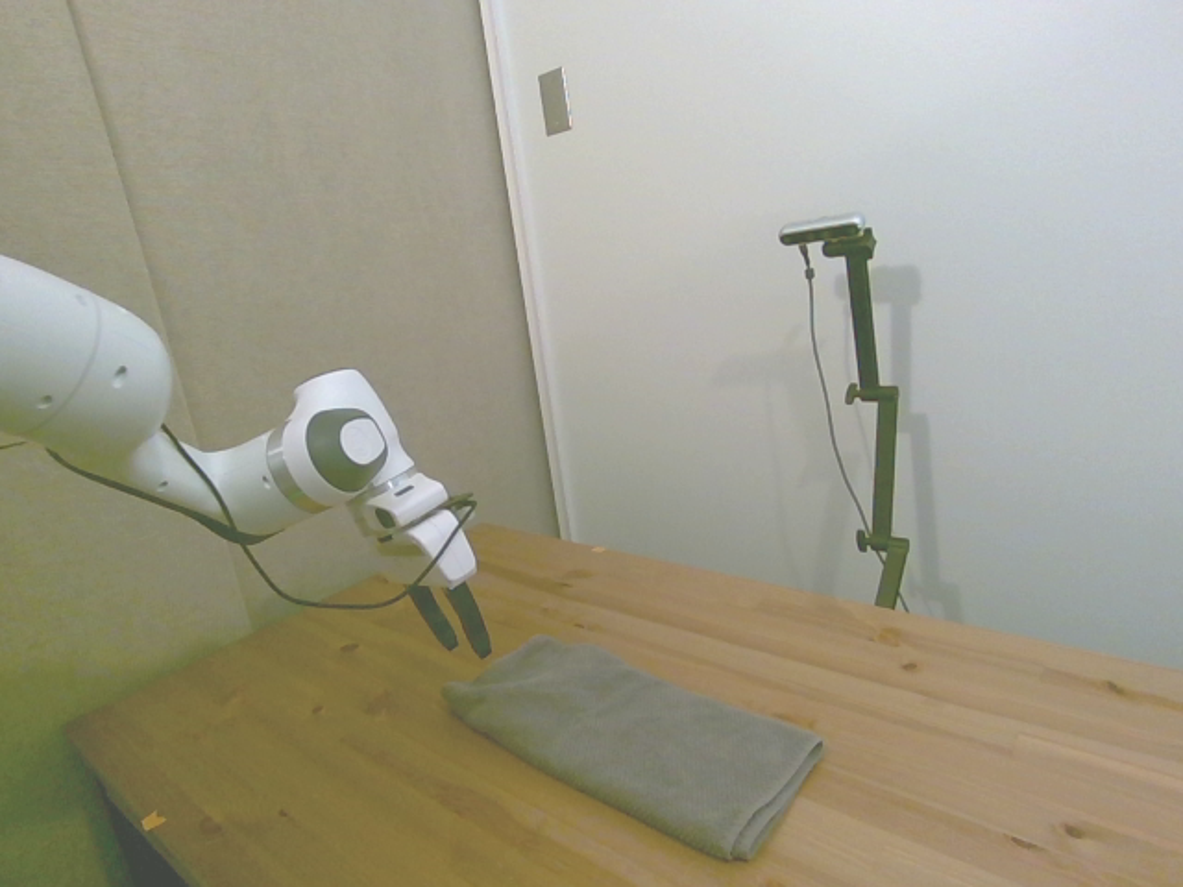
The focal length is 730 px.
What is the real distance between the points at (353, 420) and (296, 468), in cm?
7.3
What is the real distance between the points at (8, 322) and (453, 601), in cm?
47.0
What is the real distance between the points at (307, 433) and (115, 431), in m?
0.180
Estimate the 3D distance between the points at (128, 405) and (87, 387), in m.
0.030
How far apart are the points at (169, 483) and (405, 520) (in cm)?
21.2
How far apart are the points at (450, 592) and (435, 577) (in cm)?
2.4
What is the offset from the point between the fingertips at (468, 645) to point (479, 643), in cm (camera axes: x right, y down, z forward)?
2.0, -1.4, -4.5
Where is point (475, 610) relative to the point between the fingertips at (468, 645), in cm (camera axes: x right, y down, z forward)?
1.6, -5.2, -4.9
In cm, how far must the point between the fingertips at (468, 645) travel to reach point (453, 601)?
9.2
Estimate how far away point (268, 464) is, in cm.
68.4
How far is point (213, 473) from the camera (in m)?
0.699
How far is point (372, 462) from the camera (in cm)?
71.5
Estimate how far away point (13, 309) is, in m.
0.441
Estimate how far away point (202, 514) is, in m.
0.694
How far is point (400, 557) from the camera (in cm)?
82.8
